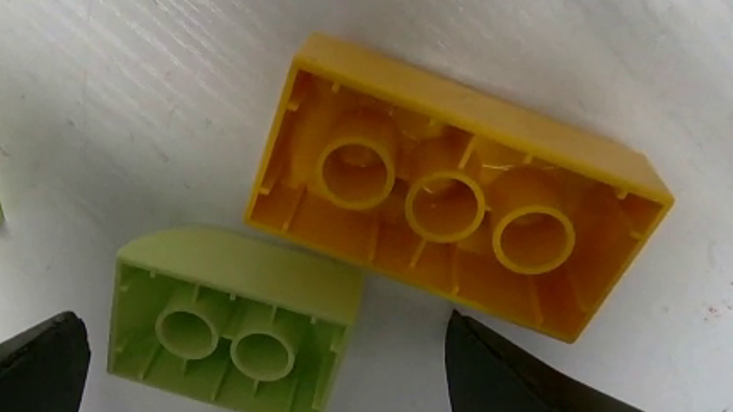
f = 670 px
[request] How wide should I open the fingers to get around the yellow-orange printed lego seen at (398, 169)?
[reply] 34 mm
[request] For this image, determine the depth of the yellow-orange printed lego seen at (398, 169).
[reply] 114 mm
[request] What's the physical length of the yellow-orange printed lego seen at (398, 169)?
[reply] 62 mm
